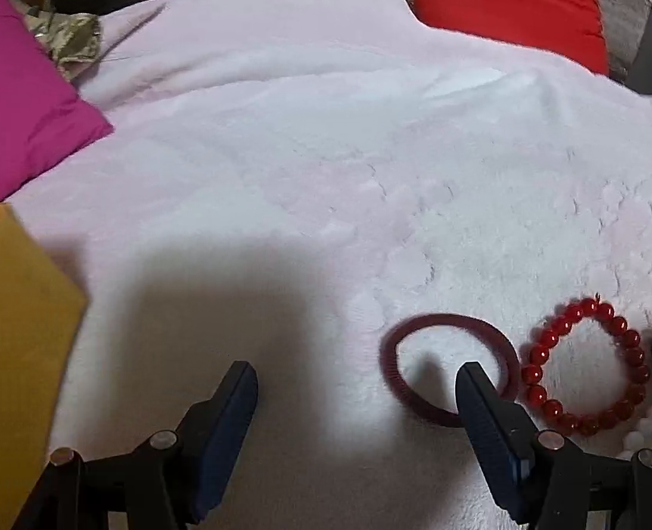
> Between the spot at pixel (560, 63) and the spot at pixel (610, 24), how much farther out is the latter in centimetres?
~15.4 cm.
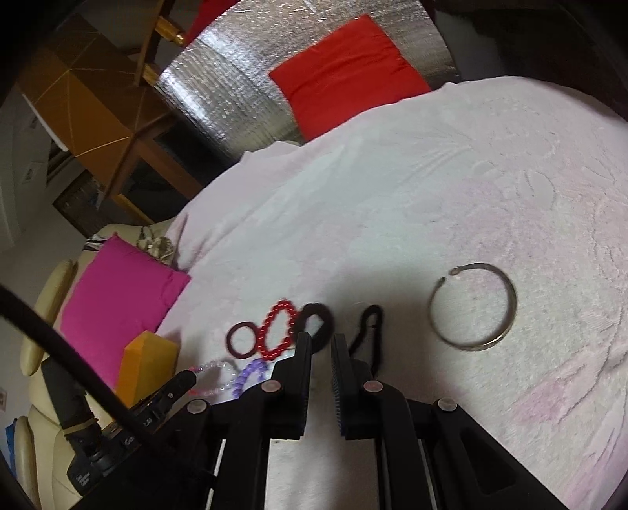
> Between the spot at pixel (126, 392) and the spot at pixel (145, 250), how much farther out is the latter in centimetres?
~28.3 cm.
